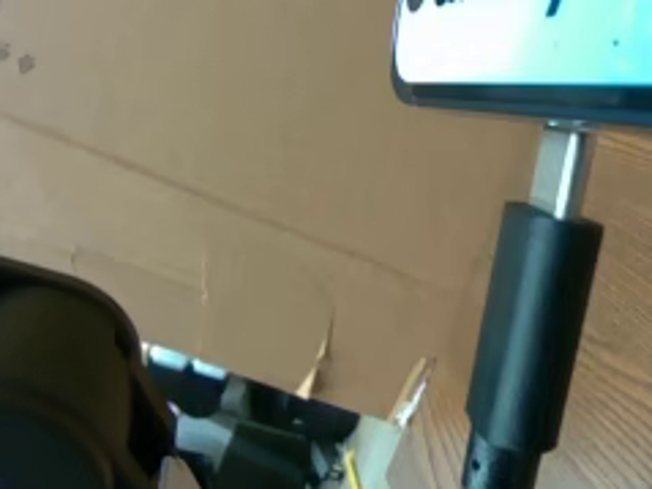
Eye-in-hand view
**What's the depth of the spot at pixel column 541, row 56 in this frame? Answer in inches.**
It's roughly 2.6 in from the lens.

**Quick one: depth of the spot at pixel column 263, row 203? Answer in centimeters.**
I'd estimate 83.7 cm.

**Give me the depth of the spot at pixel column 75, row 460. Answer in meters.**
Depth: 0.227 m.

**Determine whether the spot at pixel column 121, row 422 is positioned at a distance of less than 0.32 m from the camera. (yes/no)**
Yes

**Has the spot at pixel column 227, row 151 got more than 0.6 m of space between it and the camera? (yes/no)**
Yes

